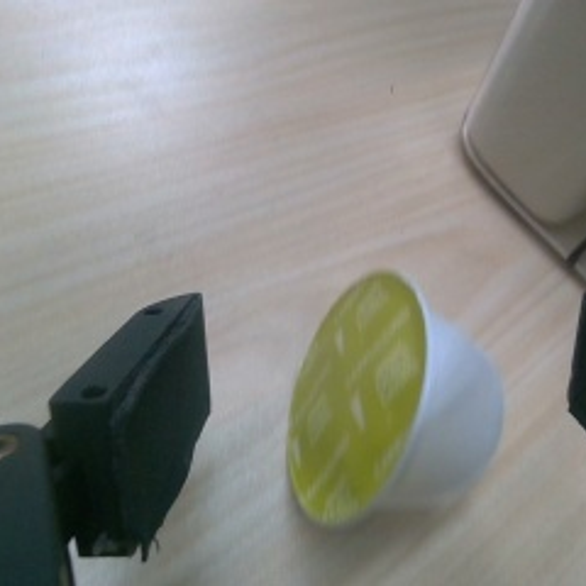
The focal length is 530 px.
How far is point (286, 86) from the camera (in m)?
0.211
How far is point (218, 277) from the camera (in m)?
0.154
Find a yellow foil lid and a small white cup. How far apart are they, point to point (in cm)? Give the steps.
Yellow foil lid: at (360, 379), depth ≈ 10.5 cm
Small white cup: at (396, 406), depth ≈ 9.1 cm
Gap in the image plane ≈ 0.6 cm
Depth gap = 10.5 − 9.1 = 1.4 cm
Distance = √(gap in the image plane² + depth gap²) = √(0.6² + 1.4²) = 1.5 cm
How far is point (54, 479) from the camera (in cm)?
6.0
